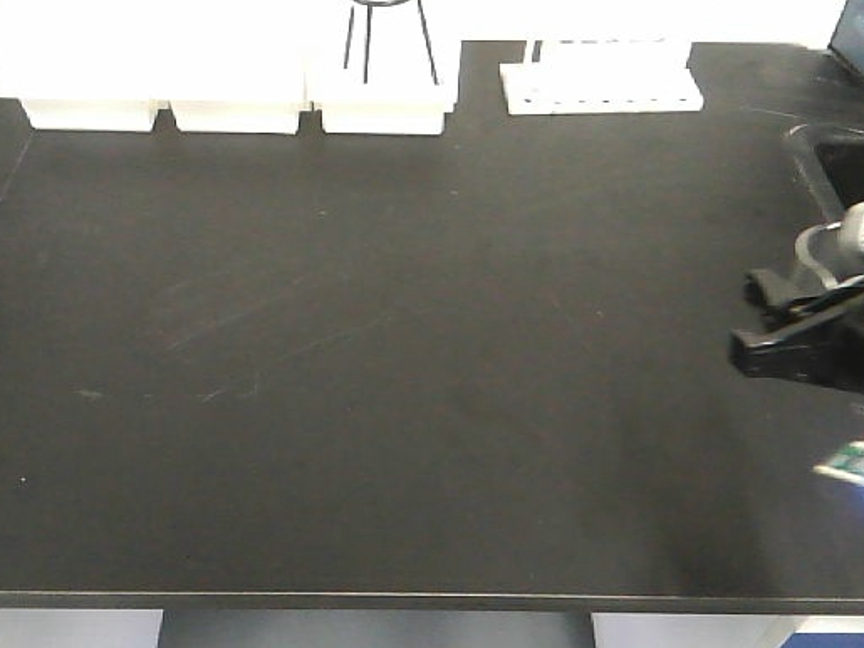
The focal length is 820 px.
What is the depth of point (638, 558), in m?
0.577
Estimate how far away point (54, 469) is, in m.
0.628
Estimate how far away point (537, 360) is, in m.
0.698
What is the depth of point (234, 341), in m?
0.709
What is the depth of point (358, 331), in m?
0.717
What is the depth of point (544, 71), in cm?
92.2
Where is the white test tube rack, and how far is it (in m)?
(569, 76), 0.938 m
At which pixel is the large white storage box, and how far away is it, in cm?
(47, 46), 92.6 cm
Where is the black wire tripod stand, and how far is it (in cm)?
(423, 24), 101.6 cm
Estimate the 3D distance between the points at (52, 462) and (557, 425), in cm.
39.1
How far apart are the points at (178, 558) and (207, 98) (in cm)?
50.8
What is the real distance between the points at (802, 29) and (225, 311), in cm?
80.3
